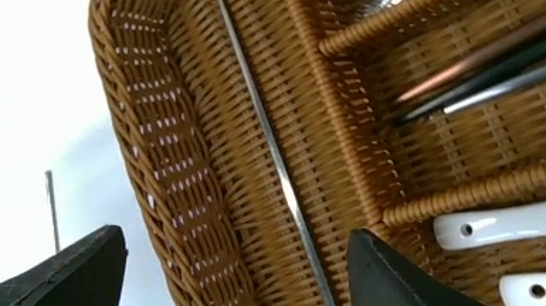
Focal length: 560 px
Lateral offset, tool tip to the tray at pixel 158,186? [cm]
left: 5.0 centimeters

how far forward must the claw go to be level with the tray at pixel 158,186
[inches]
4.5 inches

